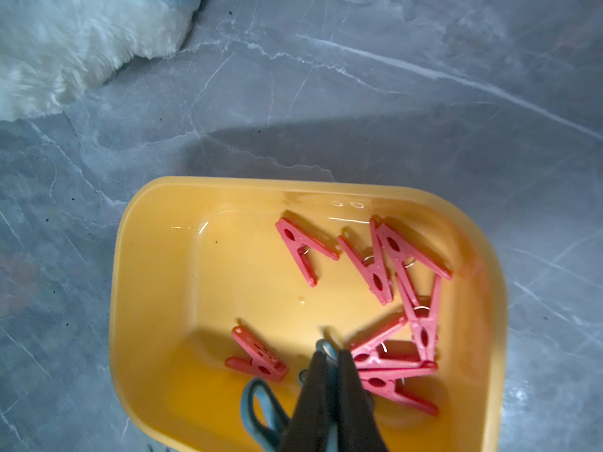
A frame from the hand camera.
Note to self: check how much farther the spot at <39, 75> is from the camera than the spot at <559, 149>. about 1.4 inches
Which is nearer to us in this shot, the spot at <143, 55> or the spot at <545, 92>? the spot at <545, 92>
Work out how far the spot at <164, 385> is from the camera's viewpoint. about 8.1 inches
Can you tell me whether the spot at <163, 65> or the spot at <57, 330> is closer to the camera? the spot at <163, 65>
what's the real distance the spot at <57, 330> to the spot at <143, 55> about 12.8 inches
